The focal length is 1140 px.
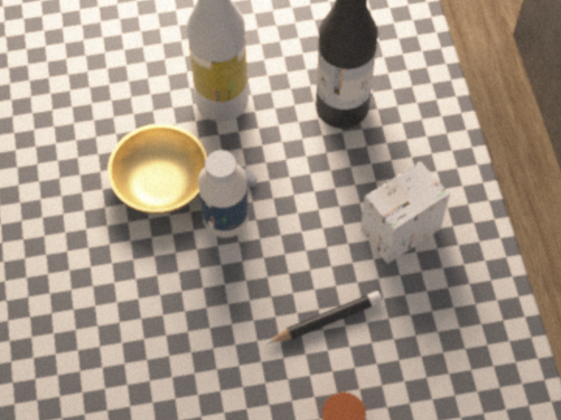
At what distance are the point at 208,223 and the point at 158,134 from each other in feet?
0.405

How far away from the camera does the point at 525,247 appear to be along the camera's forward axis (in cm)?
201.9

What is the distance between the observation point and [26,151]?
1252 millimetres

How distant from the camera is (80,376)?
1.131 m

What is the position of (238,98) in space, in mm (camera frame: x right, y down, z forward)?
(-45, -122, 1242)

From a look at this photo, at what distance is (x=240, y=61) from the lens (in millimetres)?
1187

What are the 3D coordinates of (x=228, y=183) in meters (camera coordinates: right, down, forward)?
(-0.051, -0.026, 1.121)

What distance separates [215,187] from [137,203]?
0.123 metres

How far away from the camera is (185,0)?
4.420ft

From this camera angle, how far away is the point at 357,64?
1.157m

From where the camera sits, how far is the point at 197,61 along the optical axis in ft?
3.871

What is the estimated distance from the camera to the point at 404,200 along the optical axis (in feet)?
3.720

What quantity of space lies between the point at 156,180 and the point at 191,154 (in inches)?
1.86
